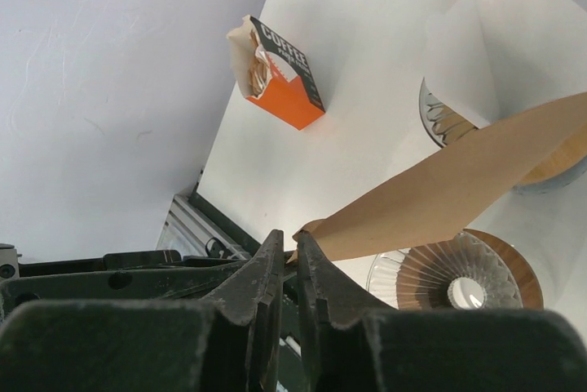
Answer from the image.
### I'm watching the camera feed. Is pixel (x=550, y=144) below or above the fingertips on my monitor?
above

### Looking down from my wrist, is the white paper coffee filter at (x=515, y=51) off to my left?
no

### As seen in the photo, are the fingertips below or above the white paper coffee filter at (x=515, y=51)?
below

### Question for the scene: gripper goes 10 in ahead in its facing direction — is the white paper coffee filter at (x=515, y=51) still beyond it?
no

